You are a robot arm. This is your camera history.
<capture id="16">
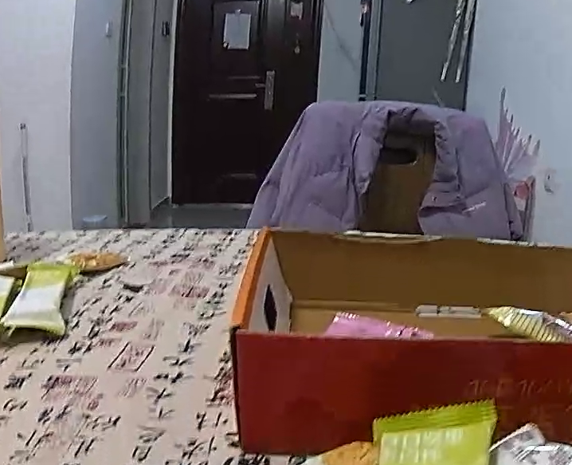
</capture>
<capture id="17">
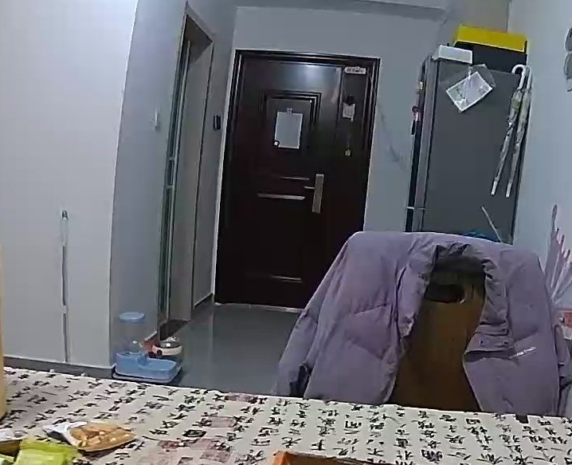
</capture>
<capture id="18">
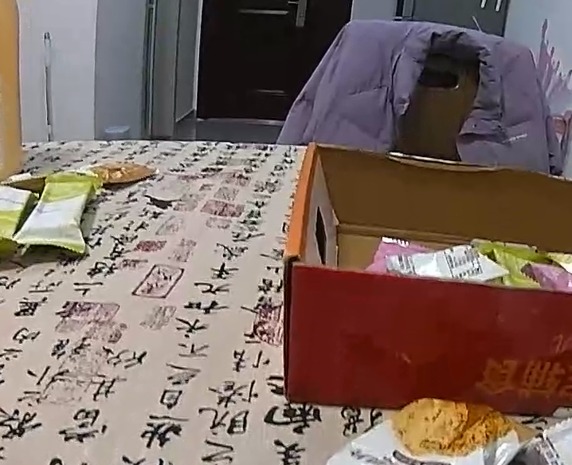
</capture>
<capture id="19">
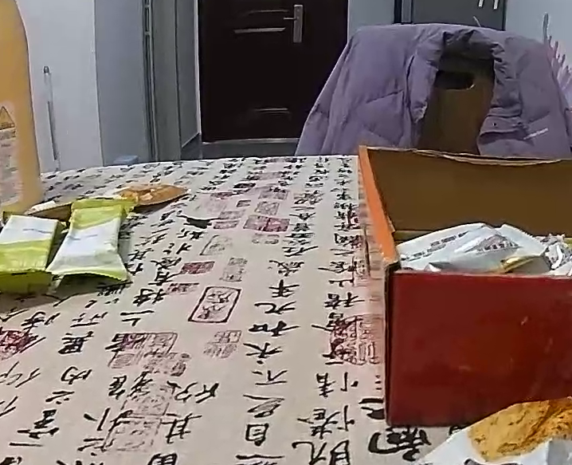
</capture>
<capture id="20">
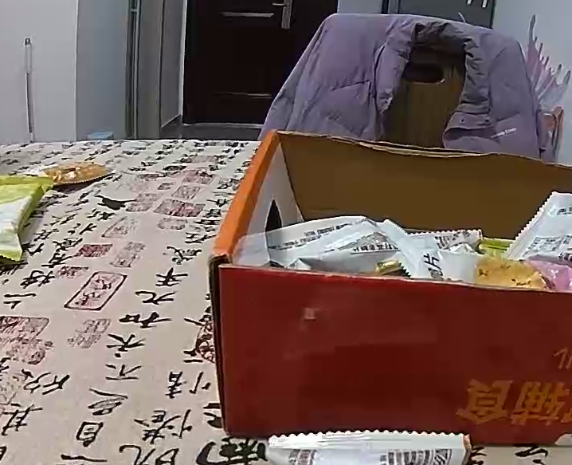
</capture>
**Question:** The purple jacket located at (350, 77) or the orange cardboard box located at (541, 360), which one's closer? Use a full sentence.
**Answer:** Of the orange cardboard box located at (541, 360) and the purple jacket located at (350, 77), the lower depth value goes to the orange cardboard box.

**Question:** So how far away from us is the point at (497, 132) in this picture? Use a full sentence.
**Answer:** The camera is separated from the point at (497, 132) by 3.9 feet.

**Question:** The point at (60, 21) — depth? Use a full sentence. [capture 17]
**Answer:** The distance between the lens and the point at (60, 21) is 8.8 feet.

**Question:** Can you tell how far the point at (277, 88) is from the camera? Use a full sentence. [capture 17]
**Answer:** Along the camera's viewing axis, the point at (277, 88) is 15.6 feet out.

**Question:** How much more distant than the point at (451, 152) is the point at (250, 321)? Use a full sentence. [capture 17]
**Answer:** The range offset of the point at (250, 321) beyond the point at (451, 152) is 4.1 feet.

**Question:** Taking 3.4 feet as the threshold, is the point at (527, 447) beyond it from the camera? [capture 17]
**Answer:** No

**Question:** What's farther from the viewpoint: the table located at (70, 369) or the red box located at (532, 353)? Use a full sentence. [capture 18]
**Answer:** Of the table located at (70, 369) and the red box located at (532, 353), the camera is farther from the table.

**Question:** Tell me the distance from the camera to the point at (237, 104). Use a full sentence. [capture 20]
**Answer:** Relative to the camera, the point at (237, 104) sits at a depth of 15.5 feet.

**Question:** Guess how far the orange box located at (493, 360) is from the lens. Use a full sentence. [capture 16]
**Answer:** The orange box located at (493, 360) is at a depth of 0.9 feet.

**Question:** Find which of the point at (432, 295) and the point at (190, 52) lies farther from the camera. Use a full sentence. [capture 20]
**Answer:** Of the two, the point at (432, 295) and the point at (190, 52), the farther is the point at (190, 52).

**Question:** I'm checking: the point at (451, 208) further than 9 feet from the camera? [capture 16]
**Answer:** No

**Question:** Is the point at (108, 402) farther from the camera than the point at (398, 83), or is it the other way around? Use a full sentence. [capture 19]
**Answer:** Looking at the point at (108, 402) and the point at (398, 83), the one further back is the point at (398, 83).

